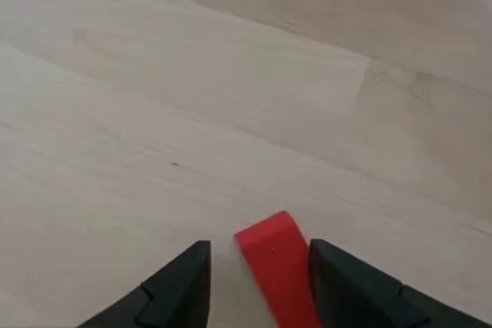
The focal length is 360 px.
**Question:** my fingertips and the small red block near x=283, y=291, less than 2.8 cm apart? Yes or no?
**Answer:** Yes.

